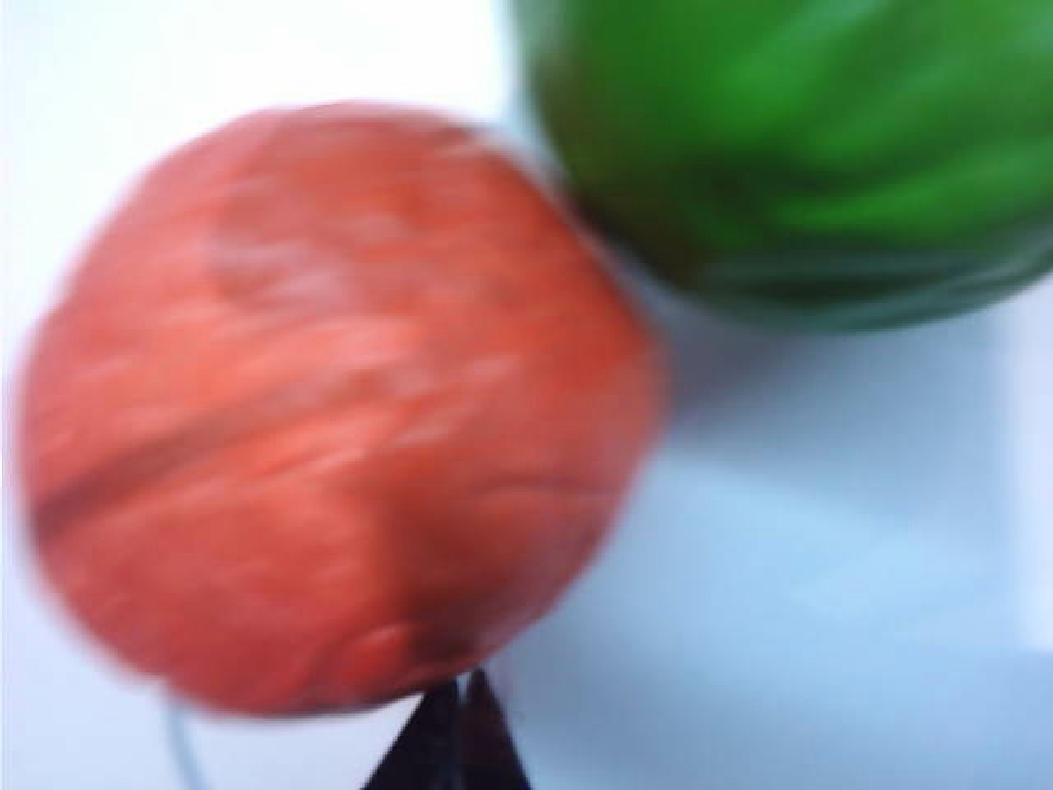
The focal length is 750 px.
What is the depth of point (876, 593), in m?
0.131
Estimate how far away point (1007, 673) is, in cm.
13.2
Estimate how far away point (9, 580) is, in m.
0.144
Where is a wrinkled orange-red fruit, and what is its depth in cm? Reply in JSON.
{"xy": [341, 404], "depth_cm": 6.2}
